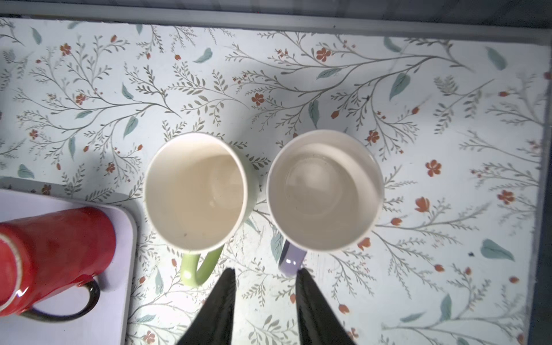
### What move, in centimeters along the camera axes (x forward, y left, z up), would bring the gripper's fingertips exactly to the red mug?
(10.3, 21.1, -2.5)

